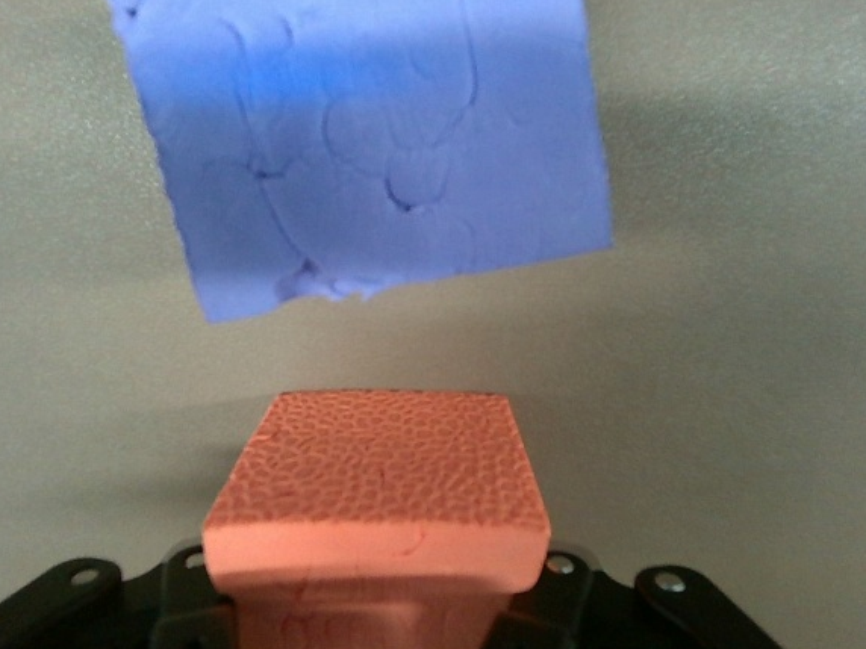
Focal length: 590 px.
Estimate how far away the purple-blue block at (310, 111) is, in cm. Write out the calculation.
Physical size: about 5.9 cm
Edge pixels: (149, 131), (591, 77)
Size in pixels = sqrt((591 - 149)^2 + (131 - 77)^2) = 445 px
Distance from the camera = focal length * physical size / size in pixels = 590 * 5.9 / 445 = 7.8 cm
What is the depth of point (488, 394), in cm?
15.5
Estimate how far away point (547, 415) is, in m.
0.157
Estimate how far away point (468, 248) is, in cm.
8.5
